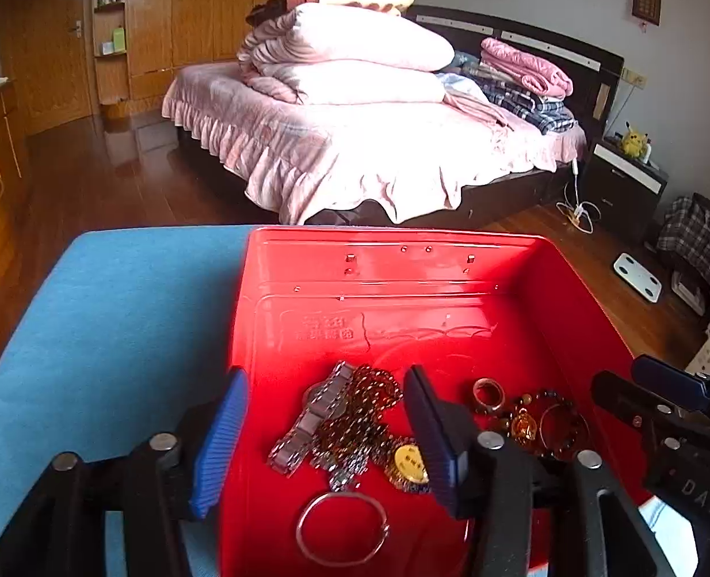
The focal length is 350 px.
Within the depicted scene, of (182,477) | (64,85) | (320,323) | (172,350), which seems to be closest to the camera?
(182,477)

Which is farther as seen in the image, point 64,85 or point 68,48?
point 64,85

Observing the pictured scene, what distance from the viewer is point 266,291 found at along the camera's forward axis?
0.27 m

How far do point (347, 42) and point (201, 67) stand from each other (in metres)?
1.20

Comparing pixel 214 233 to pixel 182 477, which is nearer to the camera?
pixel 182 477

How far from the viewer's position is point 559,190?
5.734 ft

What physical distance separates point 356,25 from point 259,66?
0.38 m

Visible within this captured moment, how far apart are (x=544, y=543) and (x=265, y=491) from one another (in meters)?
0.17

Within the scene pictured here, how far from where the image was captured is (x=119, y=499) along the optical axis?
56 millimetres

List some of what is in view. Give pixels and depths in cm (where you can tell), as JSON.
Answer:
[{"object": "gold pendant", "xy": [411, 463], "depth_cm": 18.4}, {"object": "brown wooden ring", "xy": [487, 390]}, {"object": "silver bangle", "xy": [342, 526]}, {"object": "bed", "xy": [370, 135], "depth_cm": 84.3}, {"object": "red tin box", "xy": [382, 257], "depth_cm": 26.8}, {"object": "blue mat", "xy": [106, 326], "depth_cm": 23.0}]

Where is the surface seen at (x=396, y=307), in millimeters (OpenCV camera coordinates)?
(34, 15, 289)

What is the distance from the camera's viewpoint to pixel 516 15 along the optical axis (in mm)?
1771

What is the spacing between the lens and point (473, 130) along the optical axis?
107.2cm

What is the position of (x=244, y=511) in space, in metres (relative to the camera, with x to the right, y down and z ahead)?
(-0.056, 0.120, 0.155)

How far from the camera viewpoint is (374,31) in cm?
85.3

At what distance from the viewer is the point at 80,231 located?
1.17m

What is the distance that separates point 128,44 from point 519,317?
10.740 feet

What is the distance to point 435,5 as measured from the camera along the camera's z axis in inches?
86.85
